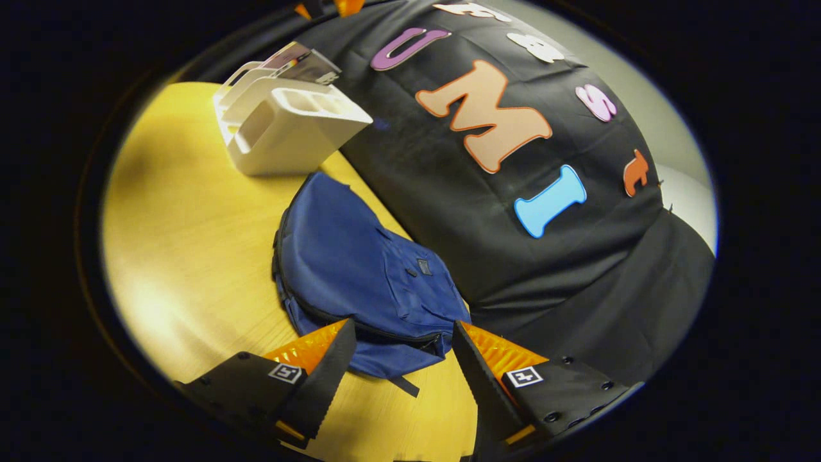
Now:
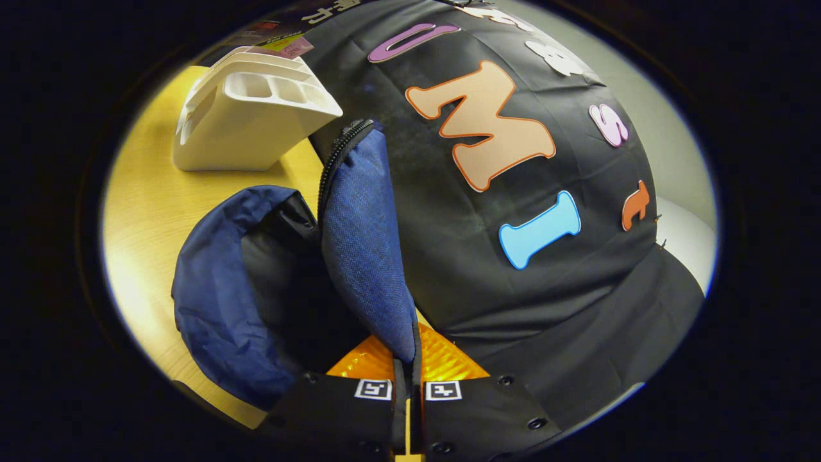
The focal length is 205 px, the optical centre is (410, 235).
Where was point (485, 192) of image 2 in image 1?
[497, 173]
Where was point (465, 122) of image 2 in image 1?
[471, 116]
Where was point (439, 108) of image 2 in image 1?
[446, 107]
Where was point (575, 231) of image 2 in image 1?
[581, 199]
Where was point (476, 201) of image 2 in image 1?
[491, 182]
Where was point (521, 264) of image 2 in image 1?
[538, 233]
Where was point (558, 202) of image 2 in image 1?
[562, 175]
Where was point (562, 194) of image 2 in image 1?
[564, 167]
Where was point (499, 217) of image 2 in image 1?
[513, 194]
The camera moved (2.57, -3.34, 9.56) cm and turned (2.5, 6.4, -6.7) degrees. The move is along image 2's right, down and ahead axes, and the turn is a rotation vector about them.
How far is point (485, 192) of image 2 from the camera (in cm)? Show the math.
Match in image 1: (497, 173)
Lens distortion: too large to triangulate
Depth ≈ 50.3 cm
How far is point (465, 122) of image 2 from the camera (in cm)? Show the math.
Match in image 1: (471, 116)
Lens distortion: too large to triangulate
Depth ≈ 43.4 cm
